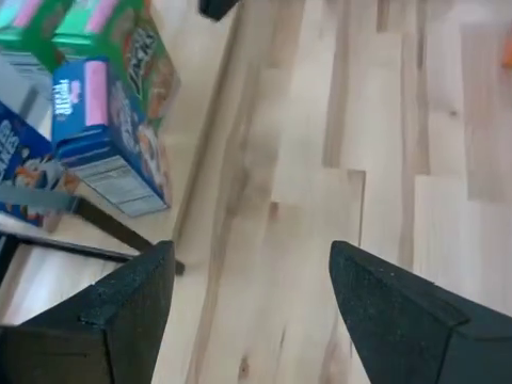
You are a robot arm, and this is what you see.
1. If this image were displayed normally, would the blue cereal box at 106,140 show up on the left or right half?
left
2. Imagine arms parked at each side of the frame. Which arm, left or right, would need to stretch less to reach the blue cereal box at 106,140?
left
